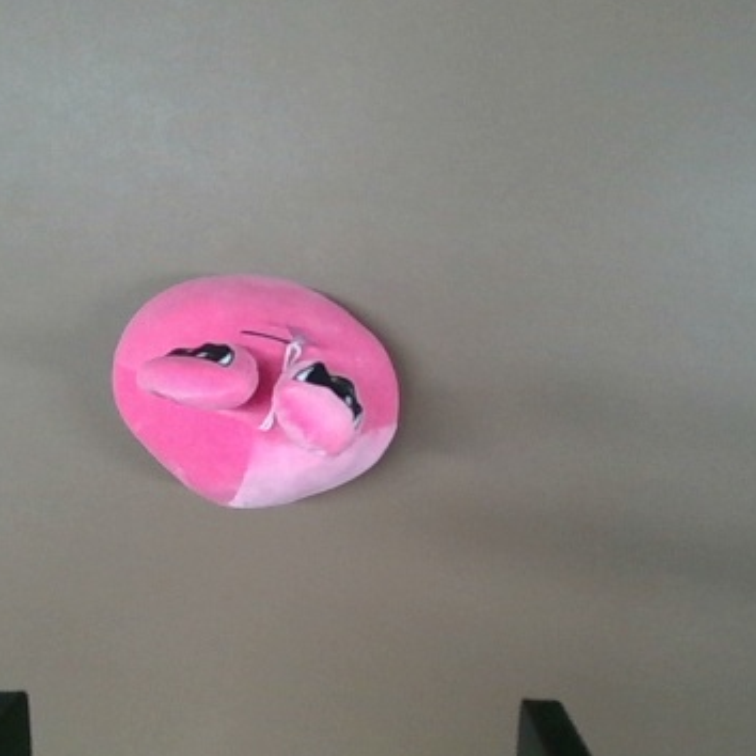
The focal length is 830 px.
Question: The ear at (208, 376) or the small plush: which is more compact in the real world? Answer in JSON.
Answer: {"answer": "ear"}

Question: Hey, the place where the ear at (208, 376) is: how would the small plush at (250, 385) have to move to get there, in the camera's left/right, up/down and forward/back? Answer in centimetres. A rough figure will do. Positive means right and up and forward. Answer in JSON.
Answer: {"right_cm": -2, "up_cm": 0, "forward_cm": -1}

